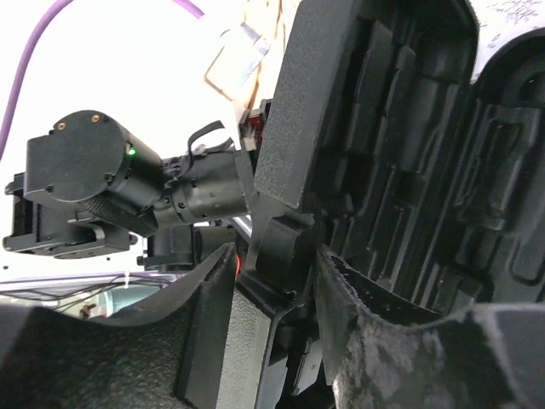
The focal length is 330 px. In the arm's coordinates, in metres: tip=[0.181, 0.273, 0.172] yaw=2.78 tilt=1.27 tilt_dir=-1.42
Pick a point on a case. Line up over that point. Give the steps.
Case: pixel (430, 157)
Spot straight below the gripper: (369, 248)
Gap right in the picture ≈ 0.019 m
Gap up in the picture ≈ 0.051 m
Picture right, in the arm's axes = (cos(yaw), sin(yaw)) = (cos(2.78), sin(2.78)) = (-0.935, 0.354)
Picture up, in the arm's axes = (-sin(yaw), cos(yaw)) = (-0.354, -0.935)
Move = gap right * picture right + gap up * picture up = 0.019 * (-0.935, 0.354) + 0.051 * (-0.354, -0.935) = (-0.036, -0.041) m
New position = tip + move = (0.181, 0.273) + (-0.036, -0.041) = (0.145, 0.232) m
Length of the move = sqrt((-0.036)^2 + (-0.041)^2) = 0.055 m
Already lined up (within 0.02 m)? 0.055 >= 0.02, so no
